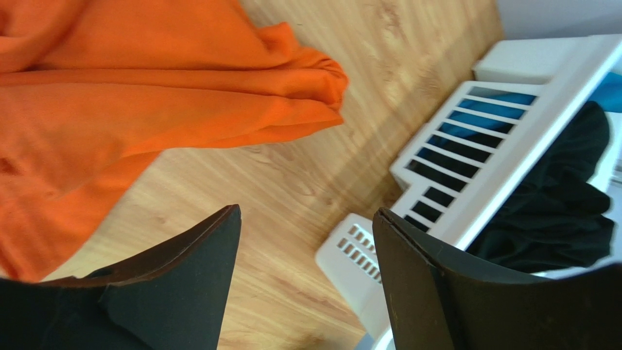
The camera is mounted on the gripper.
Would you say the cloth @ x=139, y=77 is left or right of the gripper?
left
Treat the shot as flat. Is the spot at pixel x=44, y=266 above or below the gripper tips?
below
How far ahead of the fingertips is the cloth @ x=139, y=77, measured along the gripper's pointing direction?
0.086 m
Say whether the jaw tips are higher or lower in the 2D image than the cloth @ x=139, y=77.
lower
